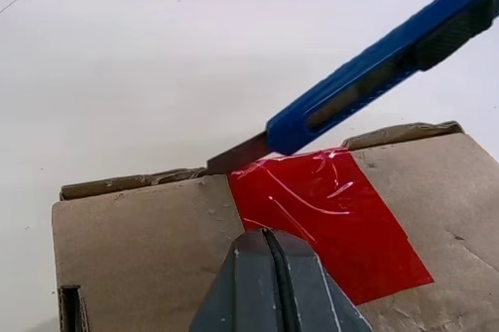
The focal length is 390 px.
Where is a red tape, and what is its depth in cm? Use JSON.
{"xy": [328, 222], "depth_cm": 11.6}
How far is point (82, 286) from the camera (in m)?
0.091
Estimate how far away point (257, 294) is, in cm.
6.3
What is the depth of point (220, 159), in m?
0.123
